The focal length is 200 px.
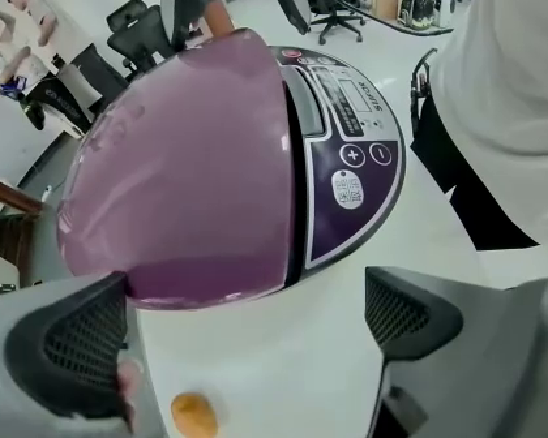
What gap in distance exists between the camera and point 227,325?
0.301 meters

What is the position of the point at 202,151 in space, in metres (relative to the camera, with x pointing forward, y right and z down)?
(0.078, -0.031, -0.029)

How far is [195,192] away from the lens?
7.7 centimetres

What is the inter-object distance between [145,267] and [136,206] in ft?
0.094

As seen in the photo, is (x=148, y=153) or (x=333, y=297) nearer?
(x=148, y=153)

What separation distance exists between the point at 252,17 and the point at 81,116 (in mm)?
2653

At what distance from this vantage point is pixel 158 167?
0.254 ft

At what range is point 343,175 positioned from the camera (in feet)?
0.349

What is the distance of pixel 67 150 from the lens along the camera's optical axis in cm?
162.3

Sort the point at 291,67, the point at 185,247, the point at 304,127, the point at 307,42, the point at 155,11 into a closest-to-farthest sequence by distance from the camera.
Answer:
the point at 185,247, the point at 304,127, the point at 291,67, the point at 155,11, the point at 307,42

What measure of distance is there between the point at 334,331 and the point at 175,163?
30.0cm

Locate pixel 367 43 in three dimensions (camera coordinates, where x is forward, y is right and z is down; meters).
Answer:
(1.343, 0.969, -1.590)

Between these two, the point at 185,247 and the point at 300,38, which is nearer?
the point at 185,247

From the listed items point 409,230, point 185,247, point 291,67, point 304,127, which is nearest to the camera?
point 185,247

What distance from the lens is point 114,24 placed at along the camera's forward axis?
0.686m

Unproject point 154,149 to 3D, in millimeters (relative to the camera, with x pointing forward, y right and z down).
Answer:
(78, -57, -32)

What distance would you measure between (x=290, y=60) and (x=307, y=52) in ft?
0.095

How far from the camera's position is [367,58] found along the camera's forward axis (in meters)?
1.305

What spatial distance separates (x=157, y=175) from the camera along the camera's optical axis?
0.253 feet

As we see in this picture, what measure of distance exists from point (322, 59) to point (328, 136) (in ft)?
0.335

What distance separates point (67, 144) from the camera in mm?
1673

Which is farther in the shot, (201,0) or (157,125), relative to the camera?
(201,0)

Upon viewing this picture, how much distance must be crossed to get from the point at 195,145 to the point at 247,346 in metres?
0.312
